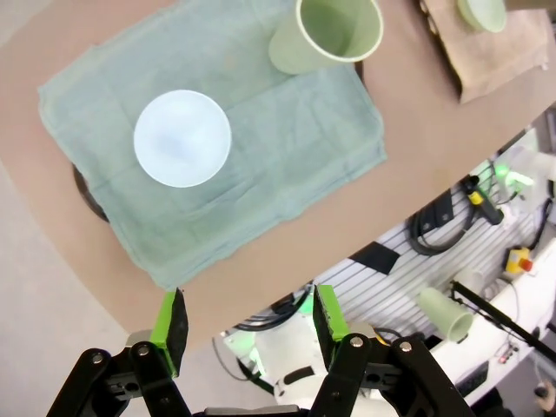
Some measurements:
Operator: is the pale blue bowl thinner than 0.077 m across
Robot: No.
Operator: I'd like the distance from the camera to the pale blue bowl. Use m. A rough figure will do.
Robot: 0.36
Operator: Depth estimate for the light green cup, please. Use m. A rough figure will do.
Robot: 0.33
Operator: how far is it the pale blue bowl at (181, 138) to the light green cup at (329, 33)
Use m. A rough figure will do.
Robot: 0.22
